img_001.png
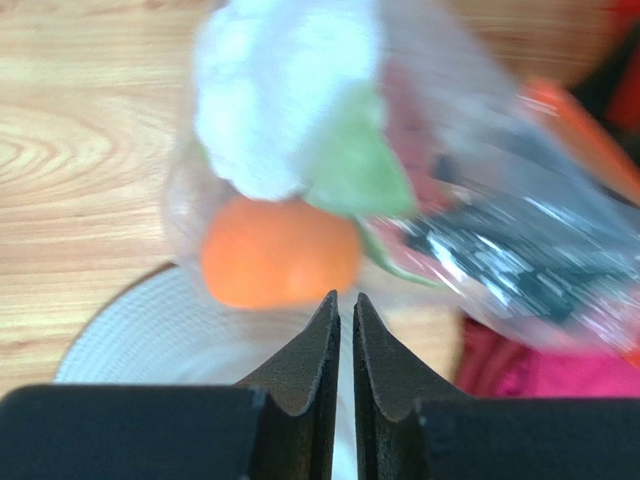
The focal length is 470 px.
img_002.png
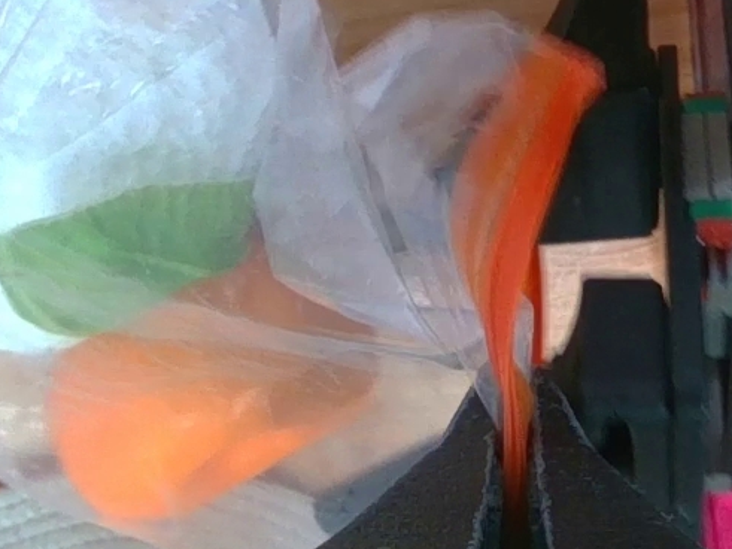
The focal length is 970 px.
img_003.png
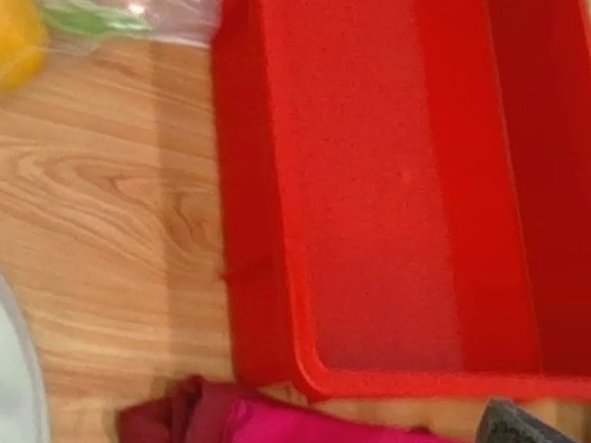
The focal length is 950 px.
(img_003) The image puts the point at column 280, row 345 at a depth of 0.478 meters.
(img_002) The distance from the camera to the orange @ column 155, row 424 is 0.234 meters.
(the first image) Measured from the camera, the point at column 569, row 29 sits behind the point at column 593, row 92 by 0.073 meters.
